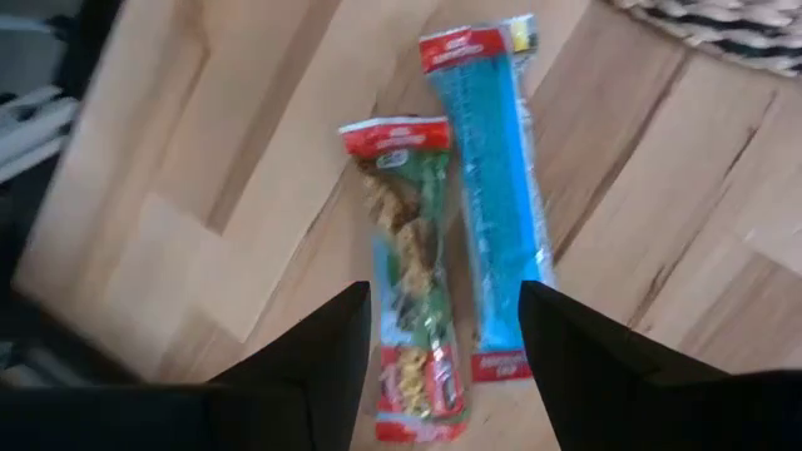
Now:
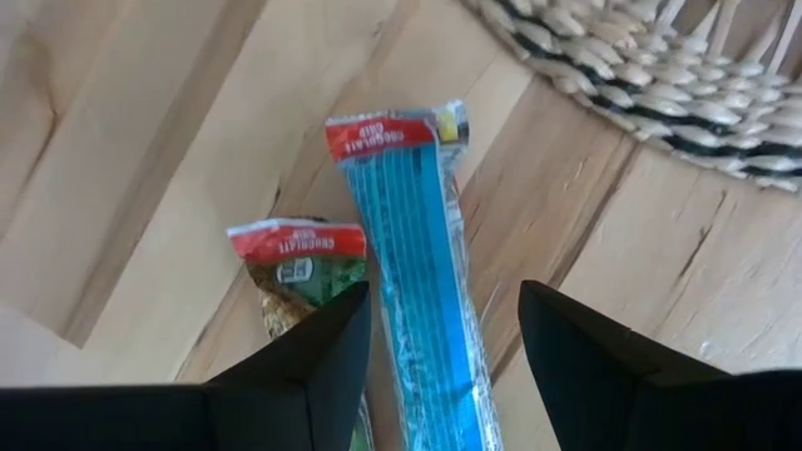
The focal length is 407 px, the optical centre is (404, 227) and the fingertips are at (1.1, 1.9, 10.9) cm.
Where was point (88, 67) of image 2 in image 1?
[229, 12]
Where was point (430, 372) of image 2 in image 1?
[502, 238]
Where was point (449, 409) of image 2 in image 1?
[517, 271]
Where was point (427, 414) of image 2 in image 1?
[499, 275]
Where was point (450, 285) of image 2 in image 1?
[520, 168]
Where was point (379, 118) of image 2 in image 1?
[462, 31]
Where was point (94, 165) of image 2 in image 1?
[233, 89]
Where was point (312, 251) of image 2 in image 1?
[405, 145]
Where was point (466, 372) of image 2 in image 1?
[532, 240]
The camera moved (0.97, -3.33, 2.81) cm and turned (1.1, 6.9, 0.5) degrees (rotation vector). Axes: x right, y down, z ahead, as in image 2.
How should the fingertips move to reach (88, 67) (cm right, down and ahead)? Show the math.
In image 1: (229, 12)
Lens distortion: small
With the camera's turn undone = (229, 12) rotated by (-1.1, -6.9, -0.5) degrees = (168, 11)
Shift in x = 168 − 88 = 80 px
Pixels from centre = 168 − 404 = -236 px
Depth = (focal length × move right − pixels from centre × move ahead) ÷ shift = (407 × 0.97 − (-236) × 2.81) ÷ 80 = (394.79 − (-663.16)) ÷ 80 = 1057.95 ÷ 80 = 13.2 cm
Right of the camera ≈ -10.4 cm
Down from the camera ≈ -5.3 cm
From the fingertips = (right, down, depth) − fingertips = (-10.4, -5.3, 13.2) − (1.1, 1.9, 10.9) = (-11.5, -7.2, 2.3) cm
Would closing now pinch that exact spot? no
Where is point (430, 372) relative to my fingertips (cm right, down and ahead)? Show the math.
In image 1: (502, 238)
Lens distortion: small
With the camera's turn undone = (502, 238) rotated by (-1.1, -6.9, -0.5) degrees = (452, 245)
Shift in y = 245 − 372 = -127 px
Pixels from centre = 245 − 227 = 18 px
Depth = (focal length × move down − pixels from centre × move ahead) ÷ shift = (407 × (-3.33) − 18 × 2.81) ÷ (-127) = (-1355.31 − 50.58) ÷ (-127) = -1405.89 ÷ (-127) = 11.1 cm
Right of the camera = (x − centre x) × depth ÷ focal length = (430 − 404) × 11.1 ÷ 407 = 0.7 cm
Down from the camera = (y − centre y) × depth ÷ focal length = (372 − 227) × 11.1 ÷ 407 = 4.0 cm
From the fingertips = (right, down, depth) − fingertips = (0.7, 4.0, 11.1) − (1.1, 1.9, 10.9) = (-0.4, 2.1, 0.2) cm
Would closing now pinch that exact spot? no
